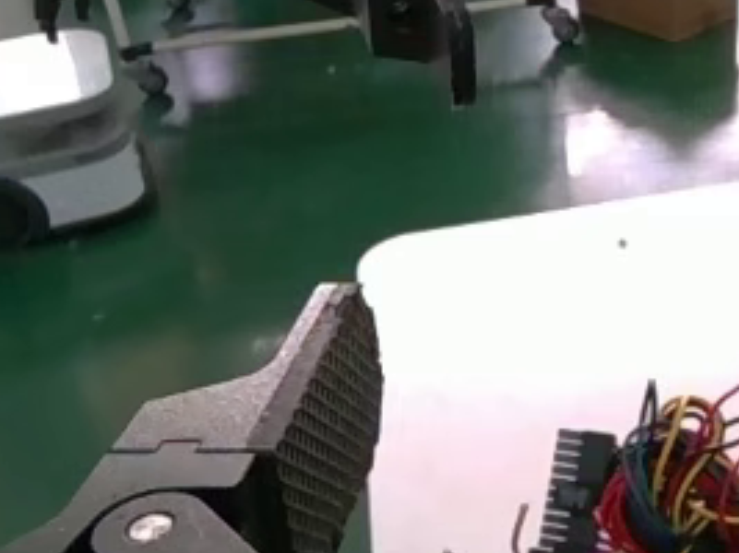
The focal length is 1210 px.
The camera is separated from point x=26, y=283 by 2.333 m.
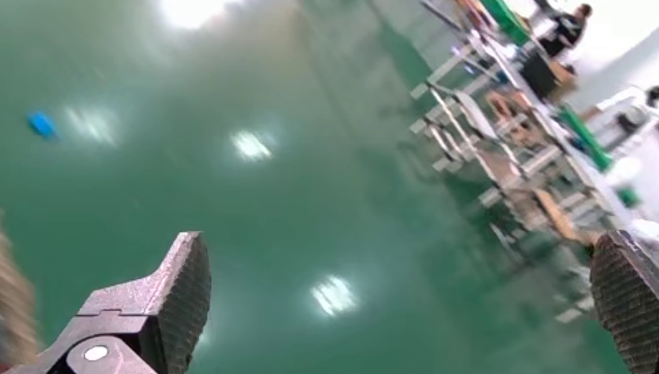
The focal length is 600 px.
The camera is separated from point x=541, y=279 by 4.212 m.
